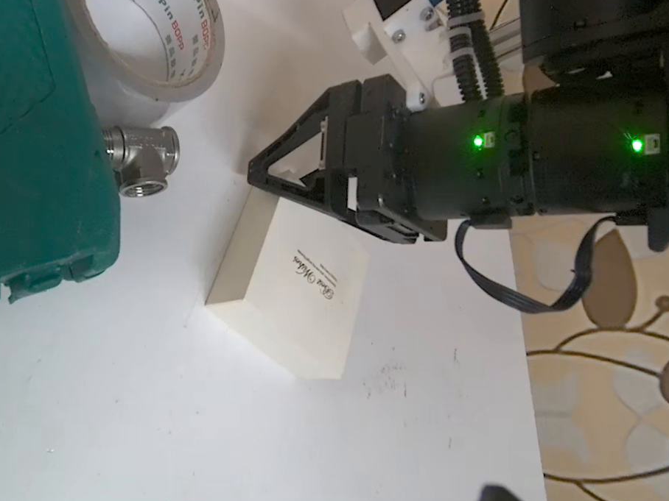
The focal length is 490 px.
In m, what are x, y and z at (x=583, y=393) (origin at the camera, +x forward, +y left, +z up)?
(0.678, -0.285, -0.159)

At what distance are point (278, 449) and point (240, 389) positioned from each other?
0.05m

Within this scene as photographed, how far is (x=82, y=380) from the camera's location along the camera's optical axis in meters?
0.22

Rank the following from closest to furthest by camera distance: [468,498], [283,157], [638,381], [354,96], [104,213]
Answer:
[104,213], [354,96], [283,157], [468,498], [638,381]

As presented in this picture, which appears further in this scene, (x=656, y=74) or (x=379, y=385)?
(x=379, y=385)

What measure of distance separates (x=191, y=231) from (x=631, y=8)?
22.0 centimetres

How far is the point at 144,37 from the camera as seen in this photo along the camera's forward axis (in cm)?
28.2

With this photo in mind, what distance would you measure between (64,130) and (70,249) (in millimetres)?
45

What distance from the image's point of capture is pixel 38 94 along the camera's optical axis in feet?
0.57

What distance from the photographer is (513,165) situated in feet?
0.80

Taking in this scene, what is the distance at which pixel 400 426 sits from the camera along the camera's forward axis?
0.42m

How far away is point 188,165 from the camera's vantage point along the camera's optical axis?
29.4cm

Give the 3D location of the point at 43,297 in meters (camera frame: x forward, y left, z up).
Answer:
(0.213, 0.138, -0.021)

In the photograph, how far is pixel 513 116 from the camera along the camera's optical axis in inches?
9.59

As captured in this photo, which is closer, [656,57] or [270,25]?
[656,57]

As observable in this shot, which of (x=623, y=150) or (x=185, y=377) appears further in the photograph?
(x=185, y=377)

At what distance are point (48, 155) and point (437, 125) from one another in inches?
7.19

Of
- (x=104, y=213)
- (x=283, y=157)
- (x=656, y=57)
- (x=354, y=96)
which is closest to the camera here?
(x=104, y=213)

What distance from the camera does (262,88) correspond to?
1.178 ft

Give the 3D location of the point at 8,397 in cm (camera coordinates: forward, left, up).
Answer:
(19.4, 14.3, -6.1)

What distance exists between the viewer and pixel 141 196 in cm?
25.7

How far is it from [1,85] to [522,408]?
0.59 metres

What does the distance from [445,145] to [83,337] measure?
19.8cm
